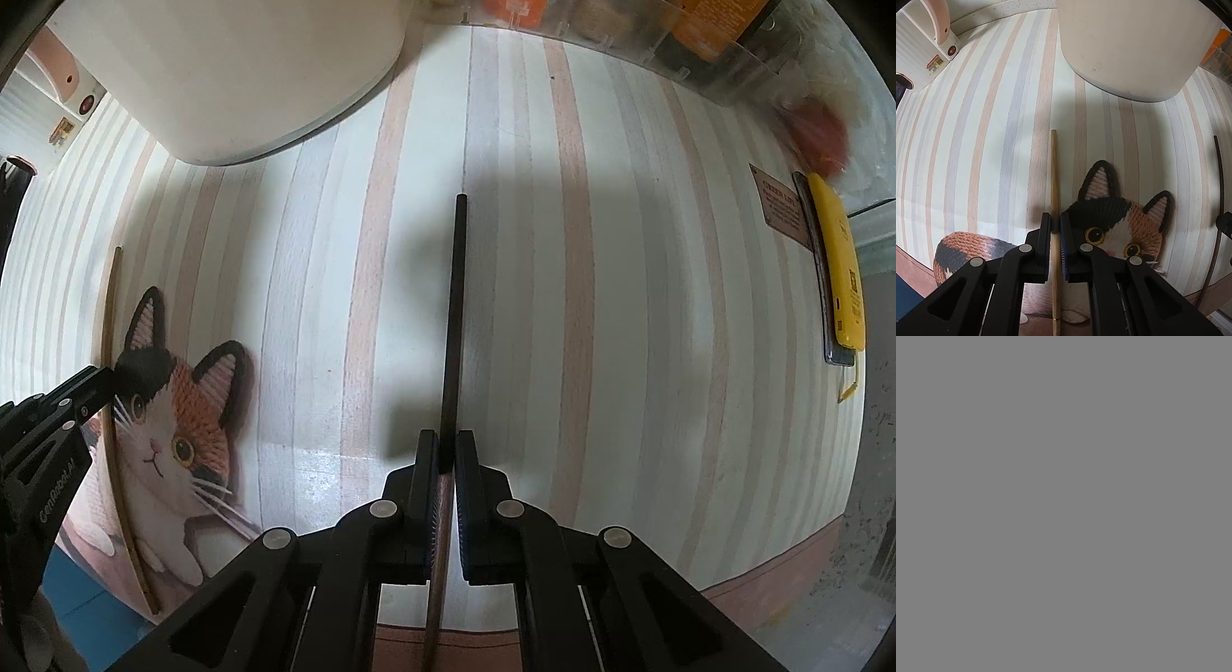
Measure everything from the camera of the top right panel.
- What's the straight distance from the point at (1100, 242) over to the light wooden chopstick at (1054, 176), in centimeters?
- approximately 6.8 cm
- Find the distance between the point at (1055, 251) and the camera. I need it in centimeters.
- approximately 12.0 cm
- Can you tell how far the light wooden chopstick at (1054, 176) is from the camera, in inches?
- approximately 5.1 in
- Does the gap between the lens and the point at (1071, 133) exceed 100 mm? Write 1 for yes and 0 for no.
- 1
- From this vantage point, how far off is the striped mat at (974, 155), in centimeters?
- approximately 14.0 cm
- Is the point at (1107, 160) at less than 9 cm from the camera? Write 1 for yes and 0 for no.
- 0
